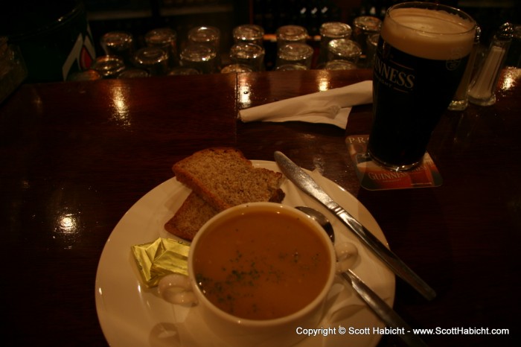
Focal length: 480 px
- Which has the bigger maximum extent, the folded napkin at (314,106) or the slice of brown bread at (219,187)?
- The folded napkin
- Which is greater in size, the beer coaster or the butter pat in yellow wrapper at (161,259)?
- The beer coaster
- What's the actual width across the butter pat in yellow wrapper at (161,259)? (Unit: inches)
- About 1.2in
